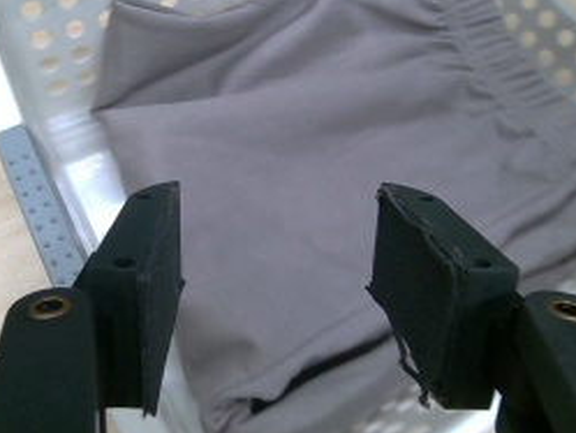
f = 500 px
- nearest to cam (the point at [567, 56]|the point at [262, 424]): The point at [262, 424]
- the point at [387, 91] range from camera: 260 mm
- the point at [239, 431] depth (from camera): 181 mm
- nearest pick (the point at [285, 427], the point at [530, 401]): The point at [530, 401]
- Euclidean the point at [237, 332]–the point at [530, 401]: 131 mm
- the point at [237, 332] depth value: 192 mm
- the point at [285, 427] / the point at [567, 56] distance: 253 mm
